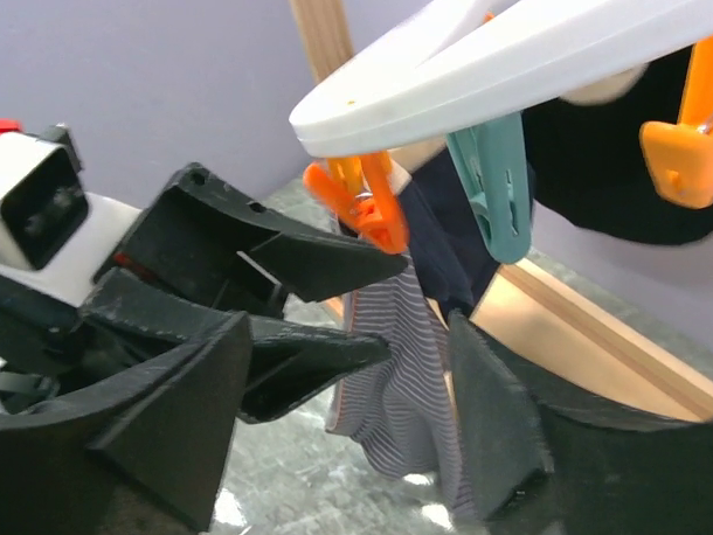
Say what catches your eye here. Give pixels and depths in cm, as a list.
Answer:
- dark garment (611, 188): 45.6 cm
- underwear (395, 375): 37.6 cm

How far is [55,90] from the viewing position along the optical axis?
0.643 metres

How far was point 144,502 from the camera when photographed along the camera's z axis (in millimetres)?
79

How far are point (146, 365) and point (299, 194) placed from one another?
2.669ft

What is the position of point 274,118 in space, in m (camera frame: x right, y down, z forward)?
(-0.154, -0.279, 0.859)

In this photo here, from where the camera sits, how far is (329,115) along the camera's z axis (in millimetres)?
149

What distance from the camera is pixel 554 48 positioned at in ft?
0.313

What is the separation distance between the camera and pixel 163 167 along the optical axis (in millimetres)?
785

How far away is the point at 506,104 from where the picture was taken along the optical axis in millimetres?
107

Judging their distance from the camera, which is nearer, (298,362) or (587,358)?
(298,362)

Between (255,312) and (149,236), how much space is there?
0.222 feet

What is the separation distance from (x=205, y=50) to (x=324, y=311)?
457mm

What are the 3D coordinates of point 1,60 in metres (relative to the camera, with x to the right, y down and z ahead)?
(-0.459, -0.268, 0.595)

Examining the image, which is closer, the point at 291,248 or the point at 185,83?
the point at 291,248

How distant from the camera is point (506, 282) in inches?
25.40

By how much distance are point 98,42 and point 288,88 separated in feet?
1.020

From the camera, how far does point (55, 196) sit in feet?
0.611

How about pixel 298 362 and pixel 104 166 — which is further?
pixel 104 166
